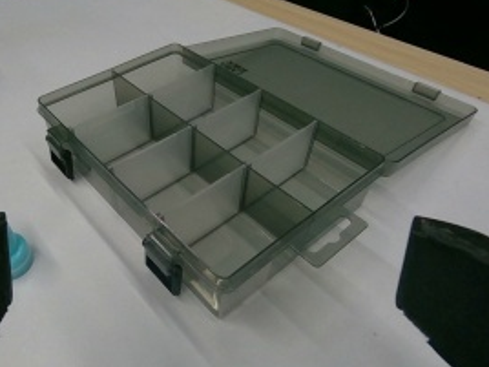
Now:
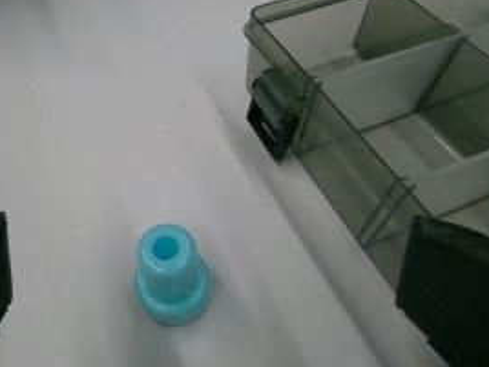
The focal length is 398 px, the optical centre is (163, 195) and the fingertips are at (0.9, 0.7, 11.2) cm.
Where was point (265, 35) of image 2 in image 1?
[48, 113]
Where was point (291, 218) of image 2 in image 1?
[81, 209]
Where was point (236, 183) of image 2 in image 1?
[48, 197]
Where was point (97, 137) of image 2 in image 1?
out of view
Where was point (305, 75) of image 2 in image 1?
[64, 128]
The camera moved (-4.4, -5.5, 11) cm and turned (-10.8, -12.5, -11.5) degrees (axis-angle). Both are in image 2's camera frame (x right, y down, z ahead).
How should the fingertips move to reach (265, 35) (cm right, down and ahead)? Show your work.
Match in image 1: (48, 113)
Lens distortion: small
Corrected for the turn = (48, 113) rotated by (10.8, 12.5, 11.5) degrees = (160, 22)
Shift in x = 160 - 265 = -105 px
Pixels from centre = 160 - 163 = -3 px
Depth = (focal length * move right - pixels from centre * move ahead) / shift = (398 * (-4.4) - (-3) * 11) / (-105) = (-1751.2 - (-33)) / (-105) = -1718.2 / (-105) = 16.4 cm
Right of the camera = (x - centre x) * depth / focal length = (265 - 163) * 16.4 / 398 = 4.2 cm
Down from the camera = (y - centre y) * depth / focal length = (35 - 195) * 16.4 / 398 = -6.6 cm
From the fingertips = (right, down, depth) - fingertips = (4.2, -6.6, 16.4) - (0.9, 0.7, 11.2) = (3.3, -7.3, 5.2) cm
Between the fingers? no
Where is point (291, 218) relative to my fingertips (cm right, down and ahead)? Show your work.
Match in image 1: (81, 209)
Lens distortion: small
Corrected for the turn = (81, 209) rotated by (10.8, 12.5, 11.5) degrees = (175, 126)
Shift in x = 175 - 291 = -116 px
Pixels from centre = 175 - 163 = 12 px
Depth = (focal length * move right - pixels from centre * move ahead) / shift = (398 * (-4.4) - 12 * 11) / (-116) = (-1751.2 - 132) / (-116) = -1883.2 / (-116) = 16.2 cm
Right of the camera = (x - centre x) * depth / focal length = (291 - 163) * 16.2 / 398 = 5.2 cm
Down from the camera = (y - centre y) * depth / focal length = (218 - 195) * 16.2 / 398 = 0.9 cm
From the fingertips = (right, down, depth) - fingertips = (5.2, 0.9, 16.2) - (0.9, 0.7, 11.2) = (4.3, 0.2, 5.0) cm
Between the fingers? no
